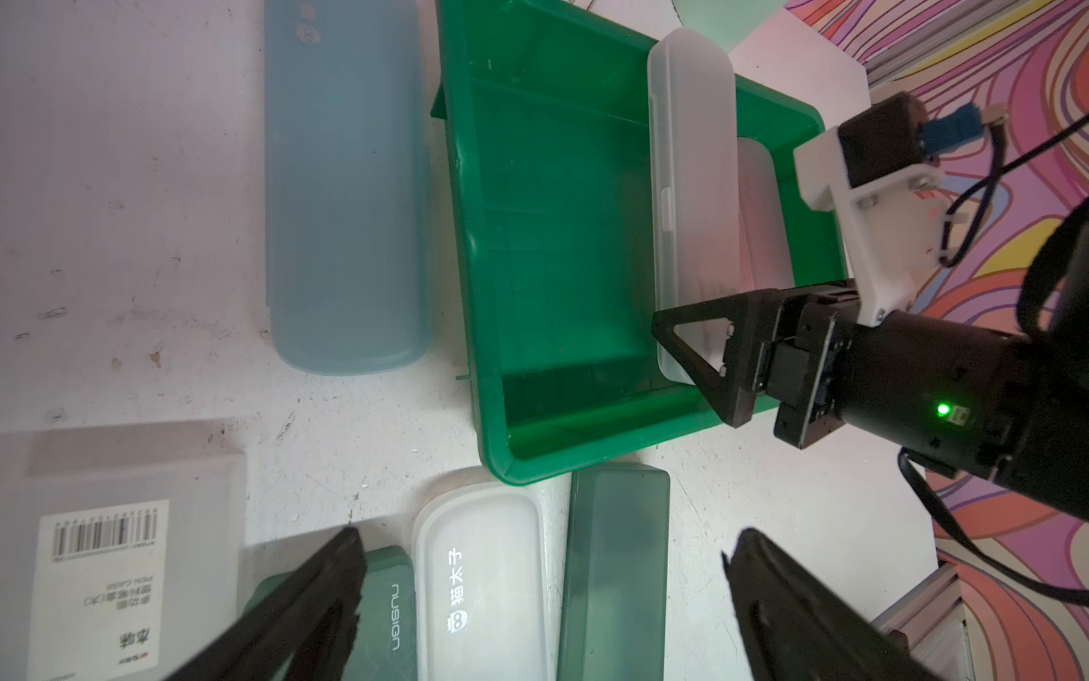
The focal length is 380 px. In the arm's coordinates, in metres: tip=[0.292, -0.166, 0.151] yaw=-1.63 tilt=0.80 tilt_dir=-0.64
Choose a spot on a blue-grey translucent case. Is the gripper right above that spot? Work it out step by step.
Blue-grey translucent case: pixel (347, 206)
Going straight down, the gripper lands at: (424, 471)
Gap right in the image ≈ -0.049 m
Gap up in the image ≈ 0.127 m
Image right, in the arm's axes = (cos(yaw), sin(yaw)) = (cos(-1.63), sin(-1.63)) = (-0.059, -0.998)
Image up, in the arm's axes = (-sin(yaw), cos(yaw)) = (0.998, -0.059)
Move = gap right * image right + gap up * image up = -0.049 * (-0.059, -0.998) + 0.127 * (0.998, -0.059) = (0.130, 0.041) m
Target = tip + move = (0.292, -0.166) + (0.130, 0.041) = (0.422, -0.125) m
Length of the move = sqrt(0.130^2 + 0.041^2) = 0.136 m
Lined up (within 0.02 m)? 0.136 >= 0.02, so no
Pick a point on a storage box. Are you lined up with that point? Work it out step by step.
Storage box: pixel (489, 294)
Going straight down, the gripper lands at: (424, 471)
Gap right in the image ≈ 0.012 m
Gap up in the image ≈ 0.082 m
Image right, in the arm's axes = (cos(yaw), sin(yaw)) = (cos(-1.63), sin(-1.63)) = (-0.059, -0.998)
Image up, in the arm's axes = (-sin(yaw), cos(yaw)) = (0.998, -0.059)
Move = gap right * image right + gap up * image up = 0.012 * (-0.059, -0.998) + 0.082 * (0.998, -0.059) = (0.081, -0.017) m
Target = tip + move = (0.292, -0.166) + (0.081, -0.017) = (0.373, -0.183) m
Length of the move = sqrt(0.081^2 + (-0.017)^2) = 0.083 m
Lined up (within 0.02 m)? 0.083 >= 0.02, so no
